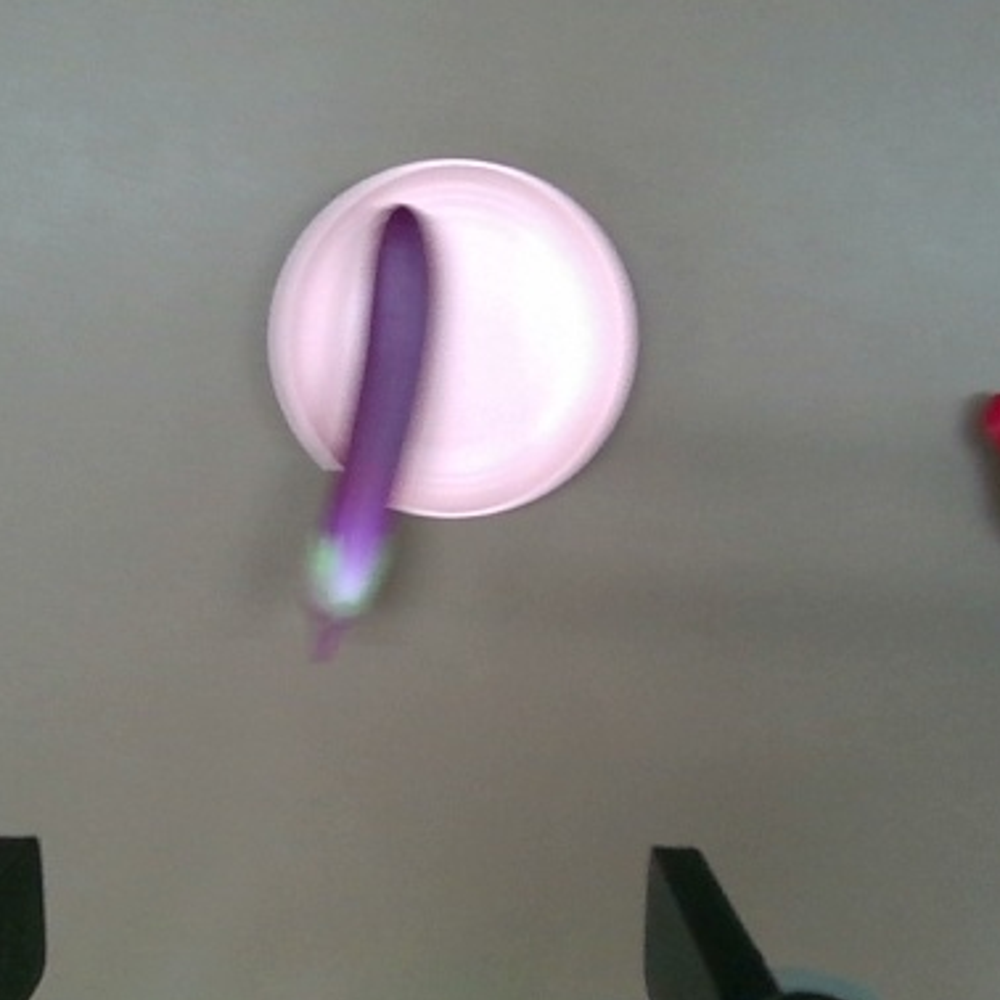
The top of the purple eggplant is 78 millimetres above the table.
